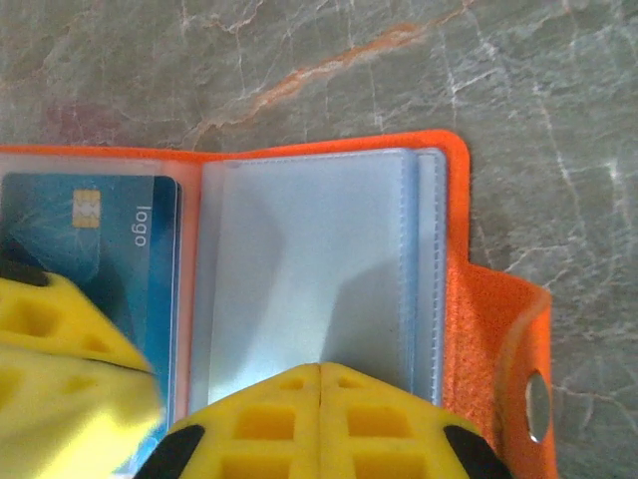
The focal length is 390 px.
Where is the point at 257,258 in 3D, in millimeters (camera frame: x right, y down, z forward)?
(-17, 6, 104)

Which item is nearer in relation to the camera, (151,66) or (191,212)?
(191,212)

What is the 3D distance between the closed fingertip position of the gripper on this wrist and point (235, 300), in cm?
3.3

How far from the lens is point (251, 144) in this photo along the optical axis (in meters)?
0.119

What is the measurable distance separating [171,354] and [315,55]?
0.311ft

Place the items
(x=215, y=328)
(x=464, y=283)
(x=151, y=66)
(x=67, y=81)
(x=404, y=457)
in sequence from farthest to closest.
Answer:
1. (x=67, y=81)
2. (x=151, y=66)
3. (x=215, y=328)
4. (x=464, y=283)
5. (x=404, y=457)

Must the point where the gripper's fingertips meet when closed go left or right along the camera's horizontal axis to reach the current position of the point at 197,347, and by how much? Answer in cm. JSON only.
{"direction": "left", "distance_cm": 3.7}

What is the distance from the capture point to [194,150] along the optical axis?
0.433 feet

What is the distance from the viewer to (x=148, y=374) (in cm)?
8.3

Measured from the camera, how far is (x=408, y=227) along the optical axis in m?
0.086

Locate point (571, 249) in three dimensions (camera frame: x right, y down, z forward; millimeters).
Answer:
(49, 3, 76)

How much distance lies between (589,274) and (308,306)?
60 mm

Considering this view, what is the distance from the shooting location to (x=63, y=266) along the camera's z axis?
0.112 meters

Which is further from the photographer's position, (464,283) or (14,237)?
(14,237)

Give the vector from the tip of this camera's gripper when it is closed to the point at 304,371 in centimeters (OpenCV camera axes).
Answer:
(-0.4, -0.6, -0.9)

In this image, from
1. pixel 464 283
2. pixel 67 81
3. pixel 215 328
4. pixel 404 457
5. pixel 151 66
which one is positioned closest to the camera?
pixel 404 457

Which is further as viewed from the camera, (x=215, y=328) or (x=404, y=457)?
(x=215, y=328)

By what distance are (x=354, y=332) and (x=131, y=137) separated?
0.390 ft

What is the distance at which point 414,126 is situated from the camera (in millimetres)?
93

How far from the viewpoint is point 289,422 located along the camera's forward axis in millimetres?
71

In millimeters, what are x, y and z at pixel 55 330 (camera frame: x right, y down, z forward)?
(-59, 21, 85)

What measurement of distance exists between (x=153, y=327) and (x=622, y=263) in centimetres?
11.3

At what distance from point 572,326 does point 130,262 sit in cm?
11.0

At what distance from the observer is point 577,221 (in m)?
0.075

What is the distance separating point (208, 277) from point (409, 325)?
0.196ft

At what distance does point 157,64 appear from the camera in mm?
146

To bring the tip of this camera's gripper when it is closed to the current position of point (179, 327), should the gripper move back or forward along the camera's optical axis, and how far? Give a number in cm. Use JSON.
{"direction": "forward", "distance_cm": 2.0}
